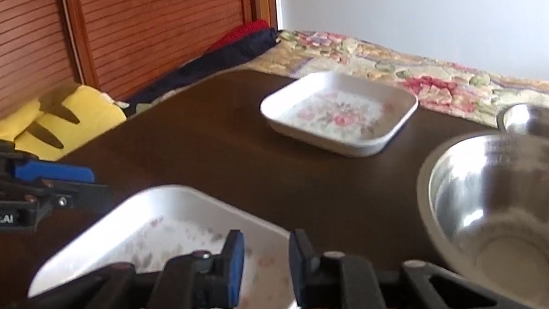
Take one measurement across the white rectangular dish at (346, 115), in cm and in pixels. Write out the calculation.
True span ≈ 14.6 cm
Edge pixels: (269, 96), (399, 128)
Span in the image = sqrt((399 - 269)^2 + (128 - 96)^2) = 134 px
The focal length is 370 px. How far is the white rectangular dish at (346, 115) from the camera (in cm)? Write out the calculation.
Depth = focal length * true span / span in the image = 370 * 14.6 / 134 = 40.3 cm
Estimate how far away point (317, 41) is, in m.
1.35
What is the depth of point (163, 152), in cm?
37.2
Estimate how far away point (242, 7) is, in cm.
128.4
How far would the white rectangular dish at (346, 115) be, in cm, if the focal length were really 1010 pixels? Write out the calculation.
Depth = focal length * true span / span in the image = 1010 * 14.6 / 134 = 110.0 cm
